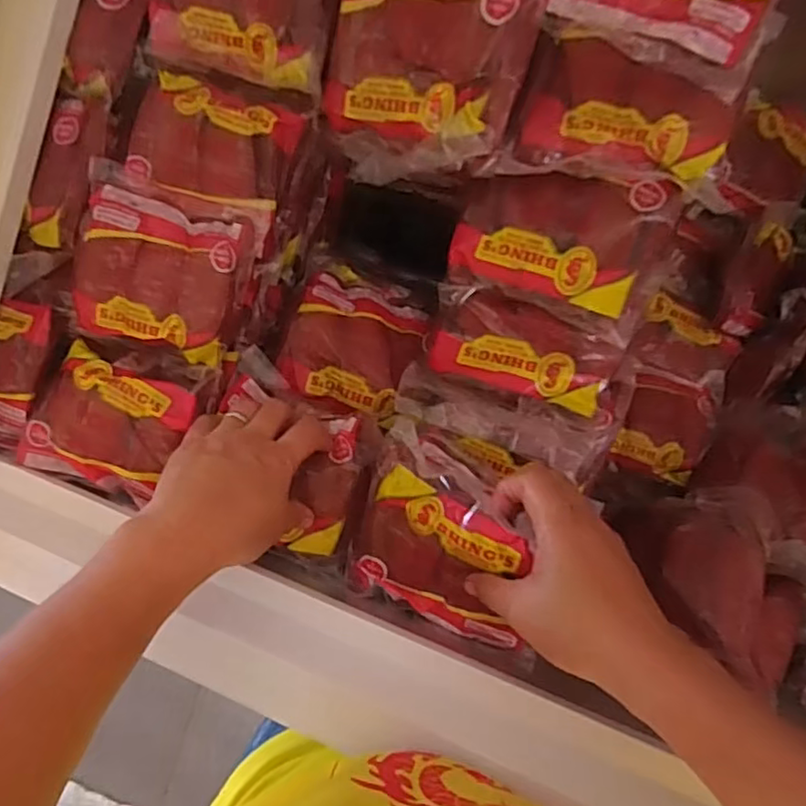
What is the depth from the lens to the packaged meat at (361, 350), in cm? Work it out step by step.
Edges: (380, 277), (323, 408)
True size parallel to the image plane ≈ 10.8 cm
Apparent size = √((380 - 323)² + (408 - 277)²) = 143 px
Focal length ≈ 630 px
Distance from the camera = focal length · true size / apparent size = 630 · 10.8 / 143 = 47.6 cm
